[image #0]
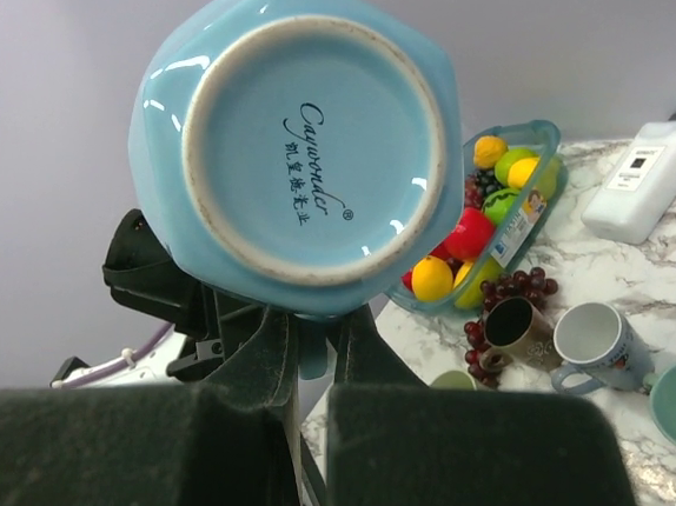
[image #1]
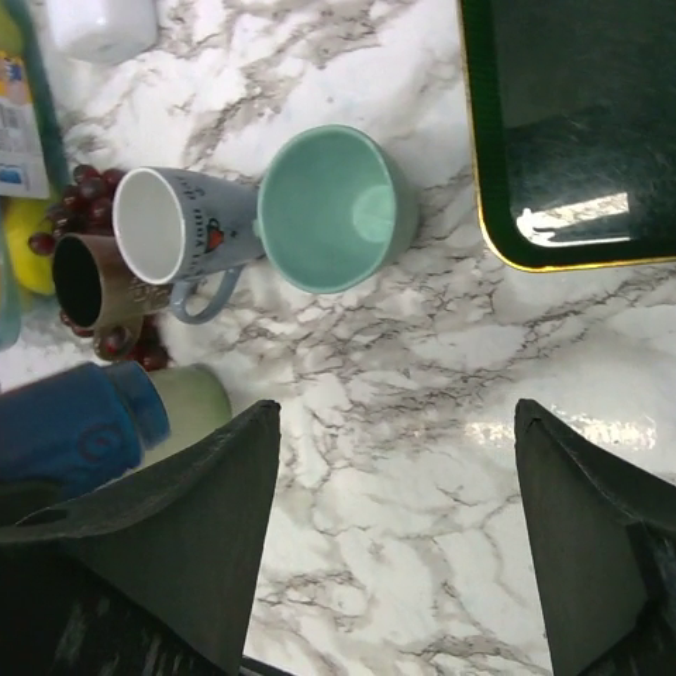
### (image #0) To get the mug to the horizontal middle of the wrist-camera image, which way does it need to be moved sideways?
left

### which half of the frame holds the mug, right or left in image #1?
left

